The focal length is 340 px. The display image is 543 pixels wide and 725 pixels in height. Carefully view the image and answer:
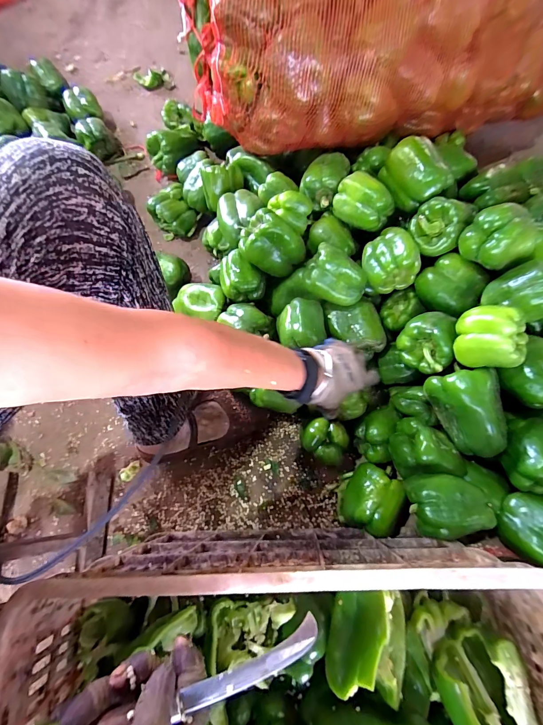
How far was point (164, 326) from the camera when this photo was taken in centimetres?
26.0

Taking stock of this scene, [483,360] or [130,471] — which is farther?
[130,471]

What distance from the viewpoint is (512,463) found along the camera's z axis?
470 mm

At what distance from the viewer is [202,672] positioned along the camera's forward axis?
0.258 m

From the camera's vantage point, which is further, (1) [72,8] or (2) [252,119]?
(1) [72,8]

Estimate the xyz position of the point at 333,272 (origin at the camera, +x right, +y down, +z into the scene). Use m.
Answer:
(0.094, -0.135, 0.516)

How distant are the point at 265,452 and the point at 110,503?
289 mm

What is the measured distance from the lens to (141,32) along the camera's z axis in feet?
3.208

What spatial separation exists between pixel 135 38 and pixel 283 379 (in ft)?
3.932

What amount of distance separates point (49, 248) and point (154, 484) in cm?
45.5

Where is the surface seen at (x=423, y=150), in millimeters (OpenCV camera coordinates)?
(227, -315, 510)

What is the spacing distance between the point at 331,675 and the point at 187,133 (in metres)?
0.988

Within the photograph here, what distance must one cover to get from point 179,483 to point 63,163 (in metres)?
0.504

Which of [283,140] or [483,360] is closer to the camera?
[483,360]

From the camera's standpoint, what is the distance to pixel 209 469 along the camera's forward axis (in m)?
0.617

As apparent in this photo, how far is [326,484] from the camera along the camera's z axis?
1.937 ft

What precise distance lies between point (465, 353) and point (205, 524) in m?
0.486

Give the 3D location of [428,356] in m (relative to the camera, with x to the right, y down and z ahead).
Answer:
(0.222, -0.009, 0.484)

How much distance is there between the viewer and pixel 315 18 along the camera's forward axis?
0.489 meters

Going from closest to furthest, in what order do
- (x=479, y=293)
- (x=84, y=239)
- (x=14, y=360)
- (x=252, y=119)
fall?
(x=14, y=360) → (x=84, y=239) → (x=479, y=293) → (x=252, y=119)

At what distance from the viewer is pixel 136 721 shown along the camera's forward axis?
0.692 feet

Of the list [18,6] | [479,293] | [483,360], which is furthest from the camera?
[18,6]

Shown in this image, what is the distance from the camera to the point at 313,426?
0.530 m
